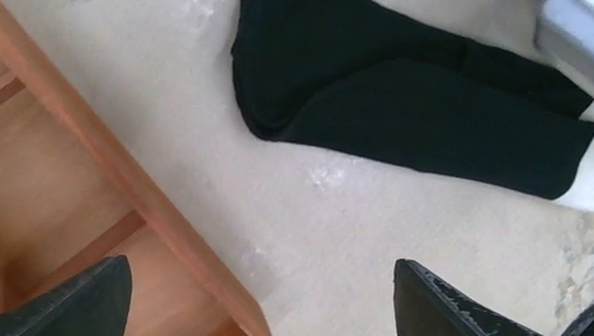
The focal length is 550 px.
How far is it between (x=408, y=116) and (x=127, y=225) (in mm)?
160

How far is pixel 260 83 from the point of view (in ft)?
0.94

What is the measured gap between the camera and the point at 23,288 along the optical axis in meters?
0.28

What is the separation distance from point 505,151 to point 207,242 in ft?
0.57

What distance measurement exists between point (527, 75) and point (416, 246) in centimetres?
11.9

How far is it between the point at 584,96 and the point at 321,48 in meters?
0.15

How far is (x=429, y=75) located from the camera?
296 millimetres

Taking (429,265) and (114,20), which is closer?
(114,20)

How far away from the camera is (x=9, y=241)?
0.895ft

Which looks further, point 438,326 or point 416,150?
point 416,150

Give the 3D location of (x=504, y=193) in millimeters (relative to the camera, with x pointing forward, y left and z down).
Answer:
(342, -129, 16)

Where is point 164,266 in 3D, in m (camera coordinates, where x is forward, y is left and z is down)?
(0.295, 0.072, 0.054)

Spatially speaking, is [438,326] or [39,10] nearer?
[438,326]

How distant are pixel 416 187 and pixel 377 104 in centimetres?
6.1

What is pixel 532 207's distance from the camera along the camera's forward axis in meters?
0.35

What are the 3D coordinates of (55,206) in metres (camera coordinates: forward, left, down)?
(0.275, 0.123, 0.019)

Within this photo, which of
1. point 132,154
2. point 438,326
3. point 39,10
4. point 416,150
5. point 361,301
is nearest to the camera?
point 438,326

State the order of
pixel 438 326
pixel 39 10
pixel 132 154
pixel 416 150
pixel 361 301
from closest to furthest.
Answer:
pixel 438 326 < pixel 39 10 < pixel 132 154 < pixel 416 150 < pixel 361 301

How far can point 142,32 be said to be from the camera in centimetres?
27.1

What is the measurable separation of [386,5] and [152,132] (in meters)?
0.14

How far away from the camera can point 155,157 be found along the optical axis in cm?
28.5

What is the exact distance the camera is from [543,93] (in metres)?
0.31

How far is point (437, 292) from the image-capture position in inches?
4.43
